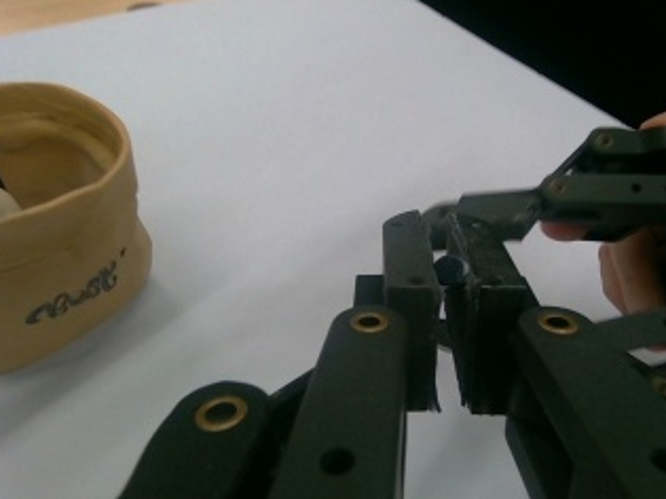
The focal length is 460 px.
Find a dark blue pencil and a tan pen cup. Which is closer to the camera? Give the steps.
Dark blue pencil: at (453, 269), depth ≈ 9.7 cm
Tan pen cup: at (37, 259), depth ≈ 14.4 cm
Compare the depths: 9.7 < 14.4
Answer: dark blue pencil
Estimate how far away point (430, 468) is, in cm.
19.8
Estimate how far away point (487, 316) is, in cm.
8.3
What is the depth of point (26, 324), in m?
0.158
